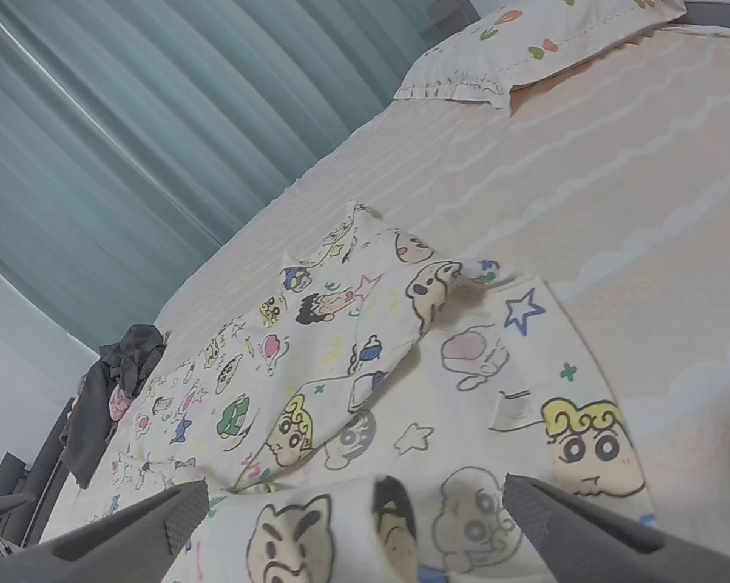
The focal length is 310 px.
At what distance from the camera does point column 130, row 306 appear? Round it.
72 in
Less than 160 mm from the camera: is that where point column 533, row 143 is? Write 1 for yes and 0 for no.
0
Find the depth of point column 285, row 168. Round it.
60 in
